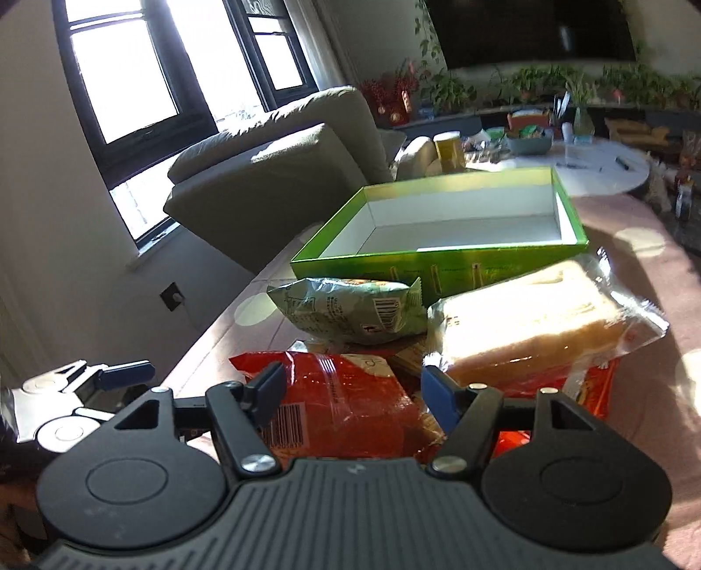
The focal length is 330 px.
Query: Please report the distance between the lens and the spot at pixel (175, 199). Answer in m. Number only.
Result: 0.755
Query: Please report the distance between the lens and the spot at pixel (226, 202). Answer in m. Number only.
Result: 0.736
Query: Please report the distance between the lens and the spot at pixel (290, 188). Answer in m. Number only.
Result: 0.656
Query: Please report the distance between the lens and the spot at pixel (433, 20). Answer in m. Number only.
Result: 1.754
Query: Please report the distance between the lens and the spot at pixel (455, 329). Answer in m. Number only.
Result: 0.189
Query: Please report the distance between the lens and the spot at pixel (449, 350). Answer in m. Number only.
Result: 0.176
